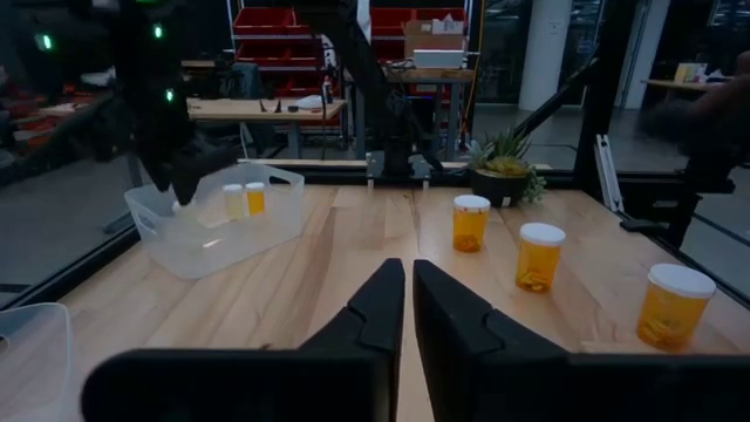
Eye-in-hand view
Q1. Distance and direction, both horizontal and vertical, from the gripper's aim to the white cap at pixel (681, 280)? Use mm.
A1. Right 251 millimeters; down 110 millimeters

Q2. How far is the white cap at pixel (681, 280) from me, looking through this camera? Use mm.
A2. 324 millimeters

